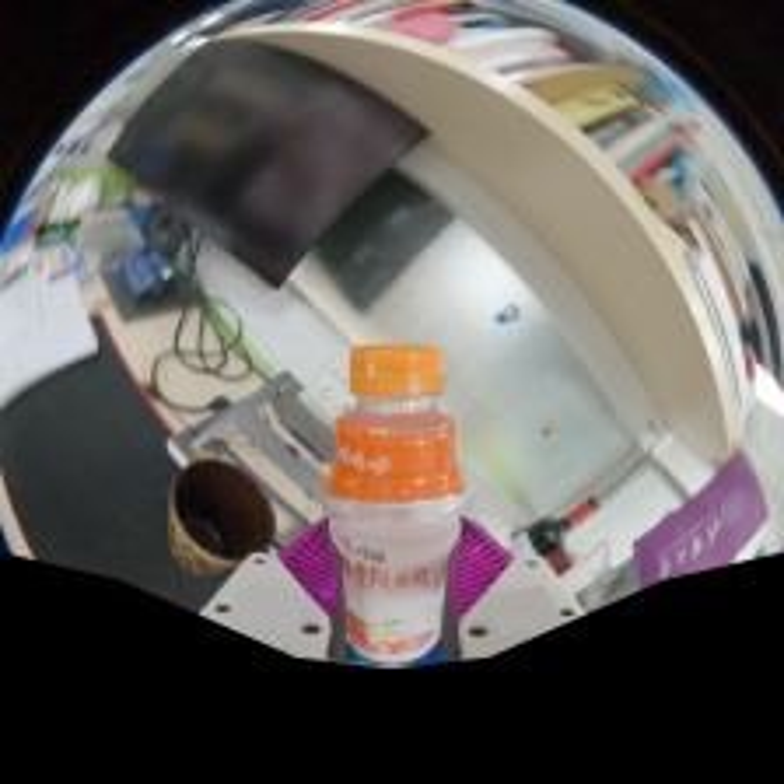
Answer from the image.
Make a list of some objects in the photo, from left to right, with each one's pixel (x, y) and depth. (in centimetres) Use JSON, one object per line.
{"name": "black cable", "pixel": [201, 362], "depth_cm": 40.2}
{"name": "brown mug", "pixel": [218, 516], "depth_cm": 24.6}
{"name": "gray metal stand", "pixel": [309, 432], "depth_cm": 42.2}
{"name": "white power strip", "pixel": [334, 393], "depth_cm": 47.8}

